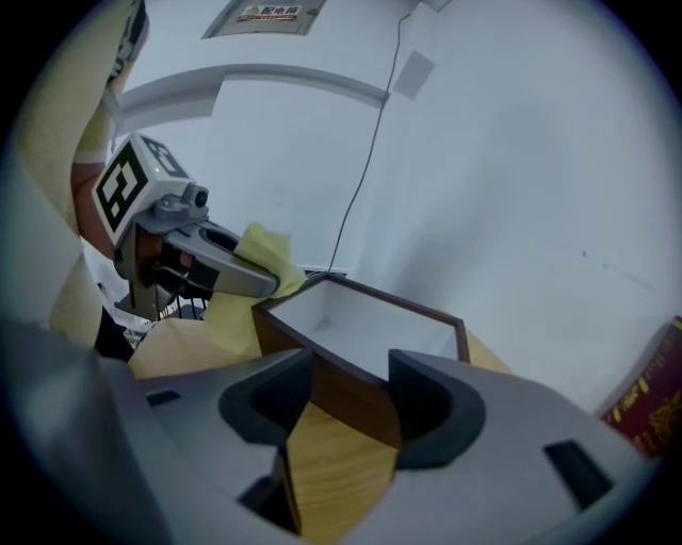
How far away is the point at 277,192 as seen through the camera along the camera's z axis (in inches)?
21.69

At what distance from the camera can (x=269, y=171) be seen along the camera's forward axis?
0.512m

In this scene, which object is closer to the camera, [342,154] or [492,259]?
[492,259]

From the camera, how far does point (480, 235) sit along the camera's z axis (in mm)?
281

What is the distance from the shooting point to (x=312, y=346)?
0.417 feet

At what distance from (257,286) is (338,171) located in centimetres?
60.0

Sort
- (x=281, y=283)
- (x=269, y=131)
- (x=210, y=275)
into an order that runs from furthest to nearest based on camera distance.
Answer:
(x=269, y=131), (x=281, y=283), (x=210, y=275)

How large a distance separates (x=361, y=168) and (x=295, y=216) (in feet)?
1.089

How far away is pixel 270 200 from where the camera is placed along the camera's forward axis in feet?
1.826

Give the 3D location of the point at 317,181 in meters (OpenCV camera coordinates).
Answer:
(-0.110, -0.345, 0.572)

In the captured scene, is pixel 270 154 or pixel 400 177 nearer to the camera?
pixel 270 154

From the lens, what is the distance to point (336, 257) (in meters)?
0.717

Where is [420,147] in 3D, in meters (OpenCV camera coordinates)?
(0.264, -0.432, 0.453)

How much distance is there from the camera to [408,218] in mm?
522

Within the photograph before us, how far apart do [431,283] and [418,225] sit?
0.630 feet

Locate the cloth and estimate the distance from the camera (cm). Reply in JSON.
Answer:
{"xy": [260, 250], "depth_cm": 12.9}

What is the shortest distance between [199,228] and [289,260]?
97 mm

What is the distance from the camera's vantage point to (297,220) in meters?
0.617

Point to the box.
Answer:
(351, 384)
